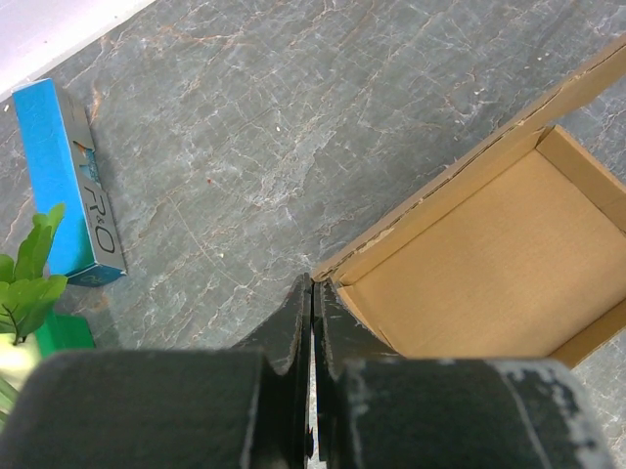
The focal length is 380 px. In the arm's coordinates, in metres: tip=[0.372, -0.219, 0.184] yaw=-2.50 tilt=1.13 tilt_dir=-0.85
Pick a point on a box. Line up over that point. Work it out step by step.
Box: at (85, 254)
Where the gripper would land: (353, 310)
Gap right in the image ≈ -0.209 m
Gap up in the image ≈ 0.045 m
Image right, in the arm's axes = (cos(yaw), sin(yaw)) = (cos(-2.50), sin(-2.50)) = (-0.801, -0.598)
Image up, in the arm's axes = (-sin(yaw), cos(yaw)) = (0.598, -0.801)
Move = gap right * image right + gap up * image up = -0.209 * (-0.801, -0.598) + 0.045 * (0.598, -0.801) = (0.194, 0.089) m
New position = tip + move = (0.372, -0.219) + (0.194, 0.089) = (0.566, -0.130) m
Distance to move = sqrt(0.194^2 + 0.089^2) = 0.213 m
Lined up already (within 0.02 m)? 0.213 >= 0.02, so no
